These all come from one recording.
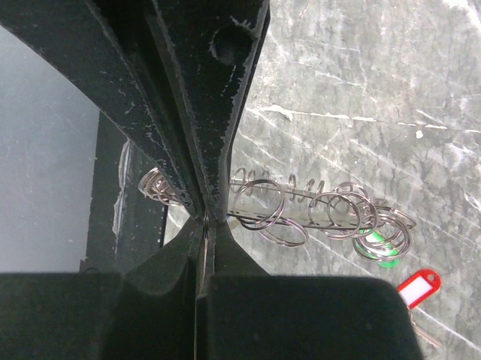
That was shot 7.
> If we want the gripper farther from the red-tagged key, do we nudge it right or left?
Left.
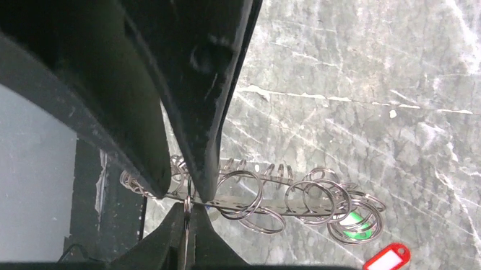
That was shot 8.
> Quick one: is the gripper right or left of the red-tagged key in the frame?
Left.
